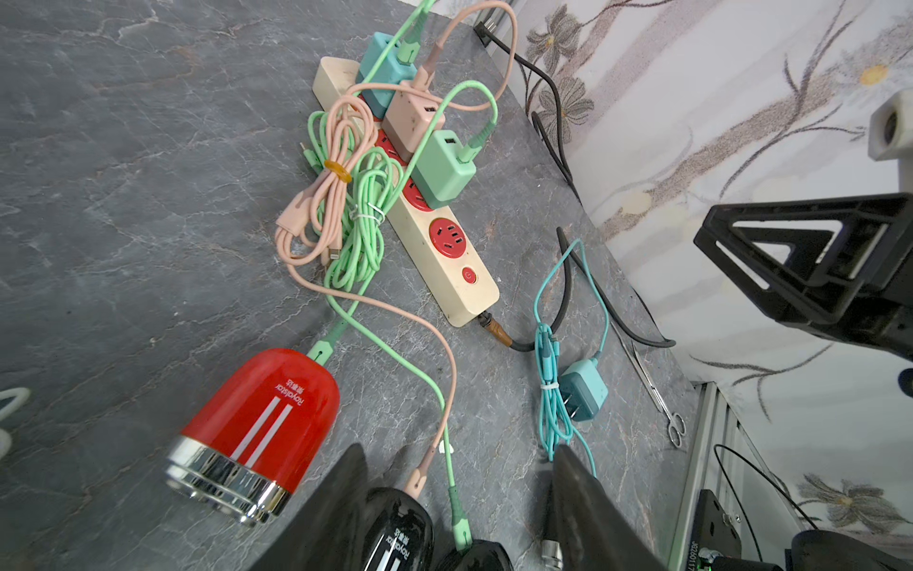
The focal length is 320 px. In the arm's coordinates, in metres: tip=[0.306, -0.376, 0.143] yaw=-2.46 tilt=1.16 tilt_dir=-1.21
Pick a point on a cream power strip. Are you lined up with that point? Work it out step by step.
Cream power strip: at (458, 278)
Going straight down, the gripper lands at: (334, 484)
Offset right in the picture ~ 0.060 m
Offset up in the picture ~ 0.136 m
Picture right, in the arm's axes = (cos(yaw), sin(yaw)) = (cos(-2.46), sin(-2.46)) = (-0.777, -0.630)
Picture up, in the arm's axes = (-sin(yaw), cos(yaw)) = (0.630, -0.777)
Move = offset right * picture right + offset up * picture up = 0.060 * (-0.777, -0.630) + 0.136 * (0.630, -0.777) = (0.039, -0.143) m
New position = tip + move = (0.306, -0.376) + (0.039, -0.143) = (0.345, -0.519) m
Distance to move = sqrt(0.039**2 + (-0.143)**2) = 0.148 m
Lined up (within 0.02 m)? 0.148 >= 0.02, so no
